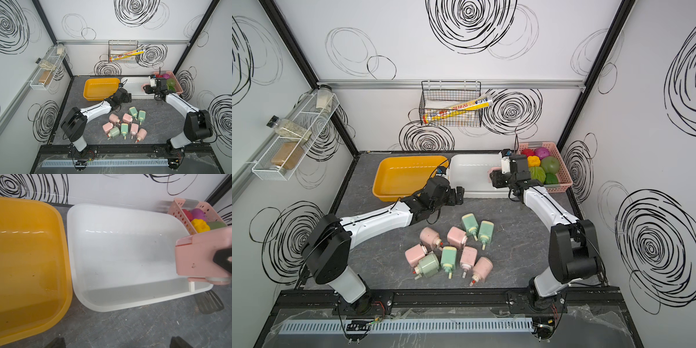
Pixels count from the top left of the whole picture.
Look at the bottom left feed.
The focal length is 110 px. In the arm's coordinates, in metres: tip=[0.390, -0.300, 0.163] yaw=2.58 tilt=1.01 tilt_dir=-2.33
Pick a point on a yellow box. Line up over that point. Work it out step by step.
Yellow box: at (7, 262)
Spot straight below the gripper: (92, 343)
Gap right in the image ≈ -0.189 m
Gap up in the image ≈ 0.137 m
Image right, in the arm's axes = (cos(yaw), sin(yaw)) = (cos(2.58), sin(2.58)) = (-0.846, 0.533)
Image up, in the arm's axes = (-sin(yaw), cos(yaw)) = (-0.533, -0.846)
Move = gap right × image right + gap up × image up = -0.189 × (-0.846, 0.533) + 0.137 × (-0.533, -0.846) = (0.087, -0.217) m
Target = tip + move = (0.390, -0.300) + (0.087, -0.217) = (0.477, -0.517) m
Distance to move = √(0.087² + (-0.217)²) = 0.234 m
Already lined up (within 0.02 m)? 0.234 ≥ 0.02, so no
